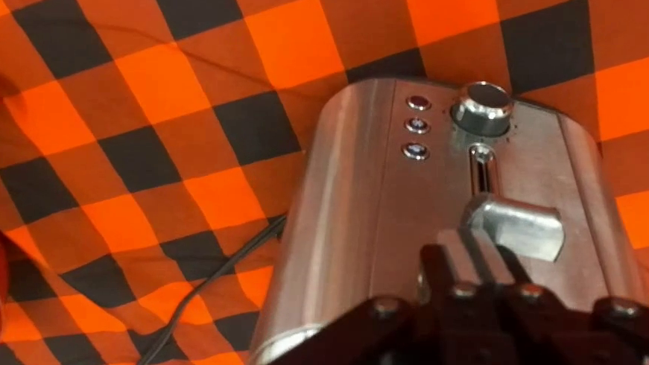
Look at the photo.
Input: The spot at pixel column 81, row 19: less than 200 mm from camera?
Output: no
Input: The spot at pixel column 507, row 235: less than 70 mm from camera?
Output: no
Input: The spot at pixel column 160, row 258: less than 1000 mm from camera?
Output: yes
